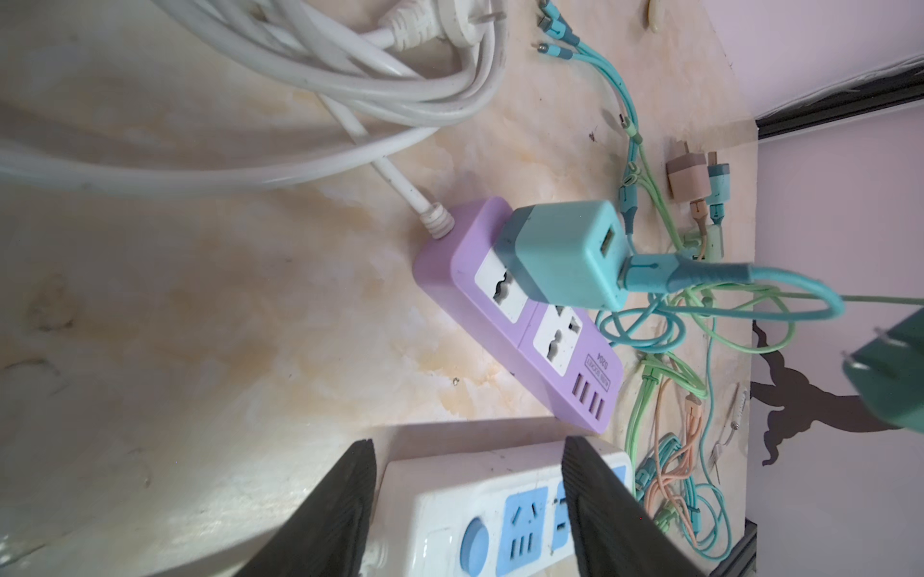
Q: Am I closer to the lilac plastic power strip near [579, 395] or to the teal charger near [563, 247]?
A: teal charger
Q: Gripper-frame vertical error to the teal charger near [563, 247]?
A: up 4.2 cm
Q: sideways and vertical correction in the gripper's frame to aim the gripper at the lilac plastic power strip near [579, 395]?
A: right 6.8 cm, down 5.8 cm
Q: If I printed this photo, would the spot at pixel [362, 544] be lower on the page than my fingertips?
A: yes
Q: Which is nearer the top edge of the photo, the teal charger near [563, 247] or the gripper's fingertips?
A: the teal charger near [563, 247]
